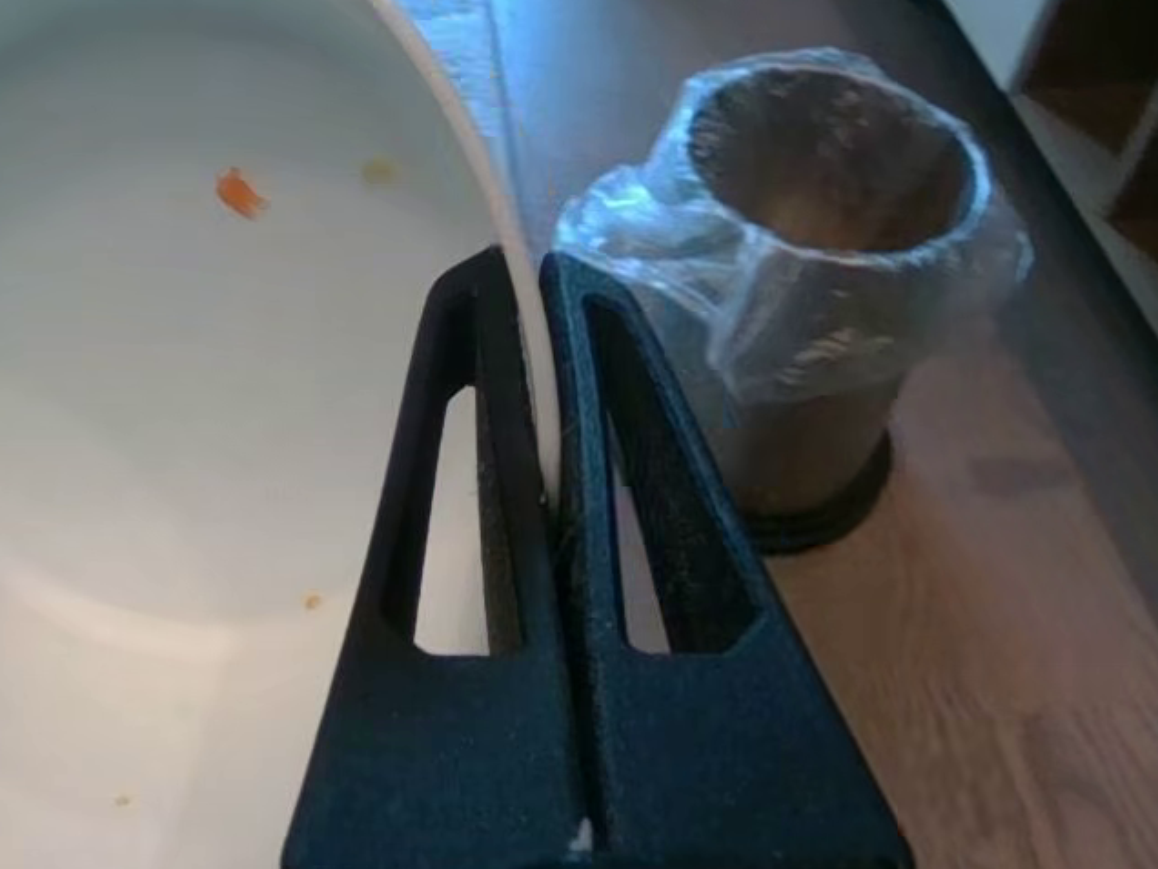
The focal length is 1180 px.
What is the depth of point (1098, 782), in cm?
79.1
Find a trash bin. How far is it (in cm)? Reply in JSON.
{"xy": [783, 314], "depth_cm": 69.4}
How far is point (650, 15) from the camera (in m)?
1.43
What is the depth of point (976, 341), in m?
1.06
